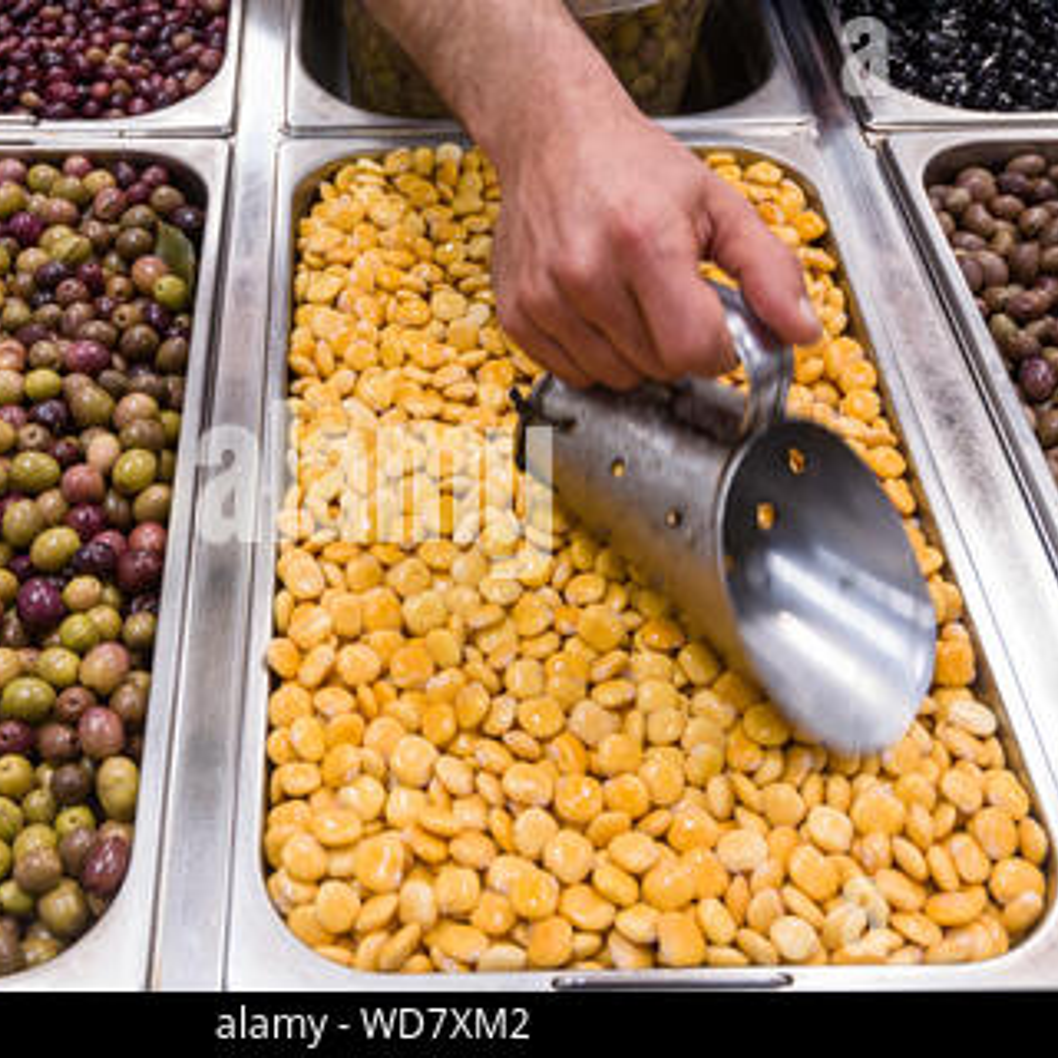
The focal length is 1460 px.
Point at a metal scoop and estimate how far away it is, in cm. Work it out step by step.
Position in the image: (752, 533)
Endpoints: (543, 378), (920, 699)
Apparent span = sqrt((920 - 543)^2 + (699 - 378)^2) = 495 px
Physical span: about 20.0 cm
Depth = focal length * physical span / apparent span = 1460 * 20.0 / 495 = 59.0 cm
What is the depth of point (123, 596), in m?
0.681
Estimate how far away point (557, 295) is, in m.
0.567
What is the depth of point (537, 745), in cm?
60.4
